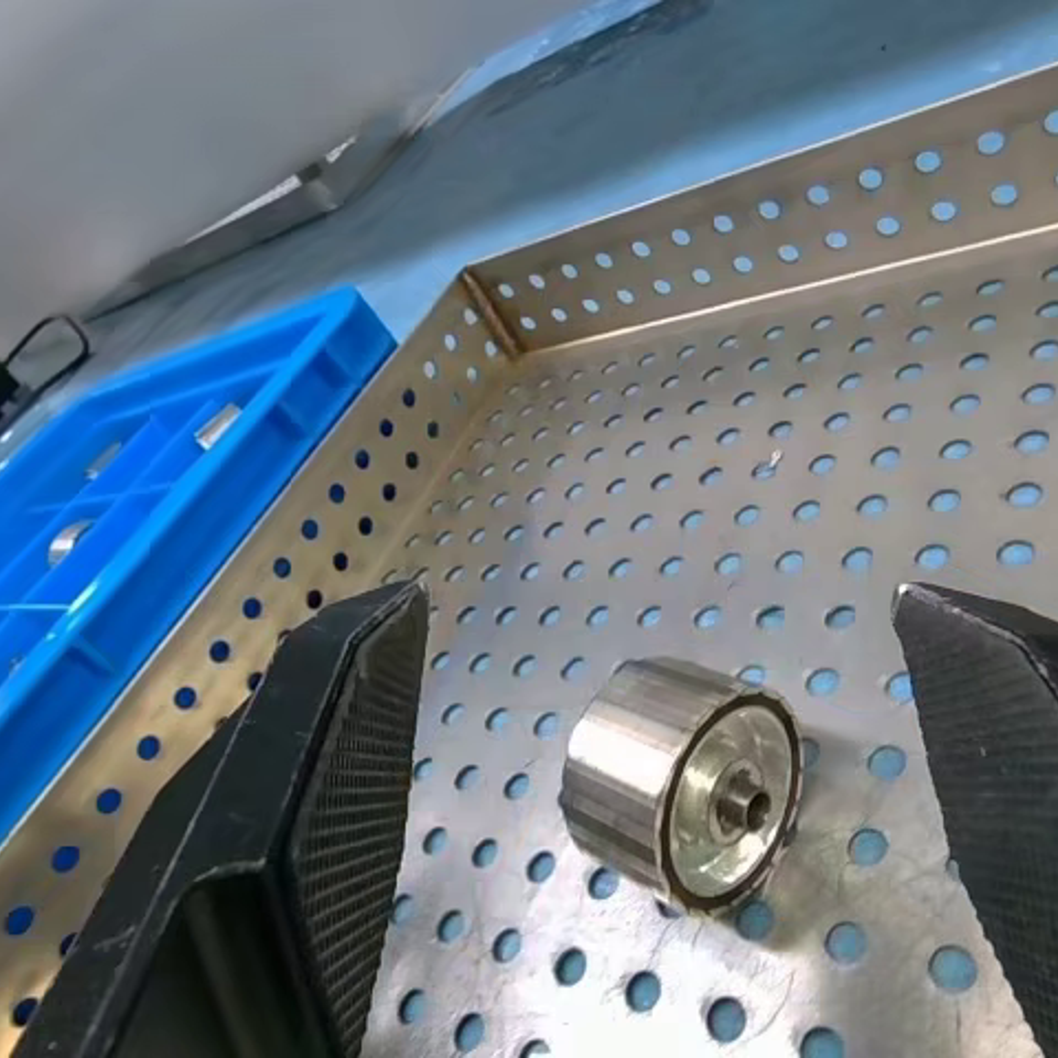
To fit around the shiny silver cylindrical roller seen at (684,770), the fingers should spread 4 cm.
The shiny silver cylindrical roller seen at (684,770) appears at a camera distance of 13 cm.
